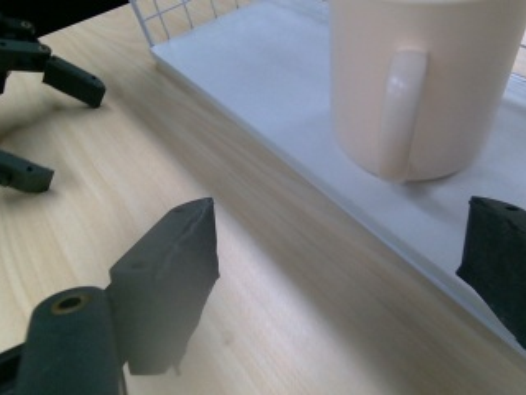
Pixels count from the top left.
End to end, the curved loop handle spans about 0.05 m.
